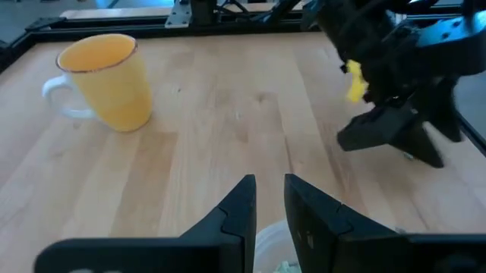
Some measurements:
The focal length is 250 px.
Operator: Find the depth of the orange mug seen at [120, 76].
Robot: 0.266 metres
Operator: How much do the fingers need to go left or right to get in line with the orange mug seen at [120, 76]?
Robot: 0.147 metres to the left
Operator: Up-down offset from the TCP line to the orange mug seen at [120, 76], per the wrist camera?
Robot: 0.029 metres up
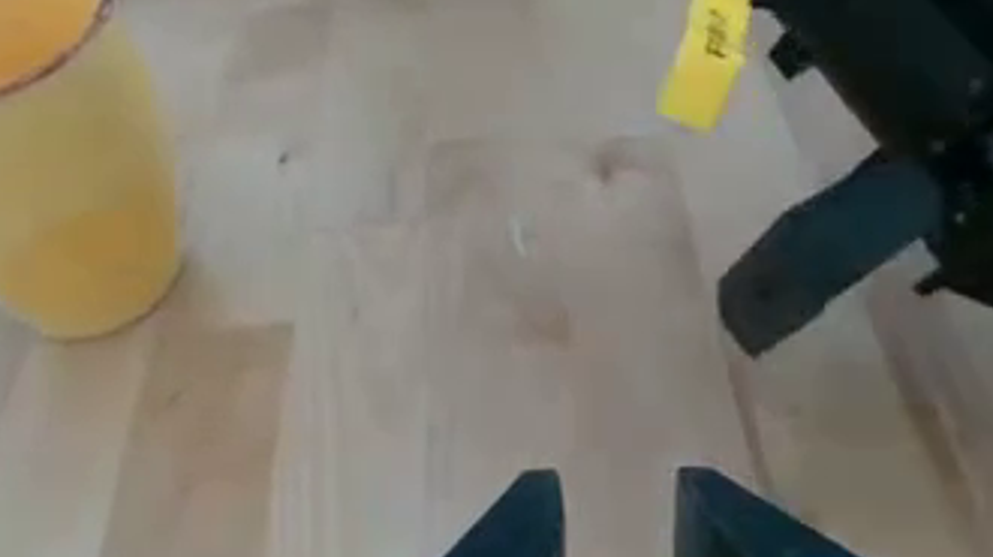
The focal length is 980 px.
Operator: Find the depth of the orange mug seen at [19, 203].
Robot: 0.279 metres
Operator: How much do the fingers need to go left or right to get in line with the orange mug seen at [19, 203]?
Robot: 0.155 metres to the left
